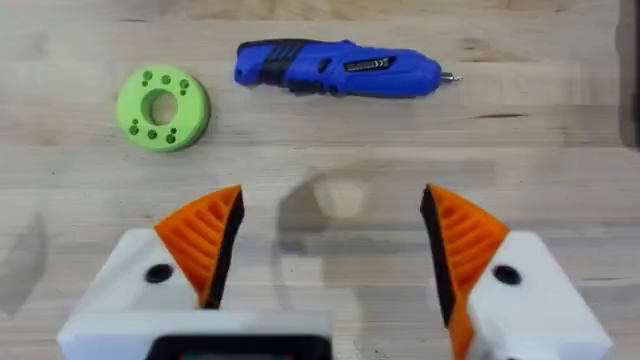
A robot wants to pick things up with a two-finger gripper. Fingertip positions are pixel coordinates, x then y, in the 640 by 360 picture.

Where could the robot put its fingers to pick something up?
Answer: [[168, 109], [190, 65]]

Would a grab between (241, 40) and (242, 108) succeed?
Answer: No

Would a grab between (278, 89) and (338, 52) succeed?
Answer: No

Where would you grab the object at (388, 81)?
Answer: [[335, 106], [338, 35]]

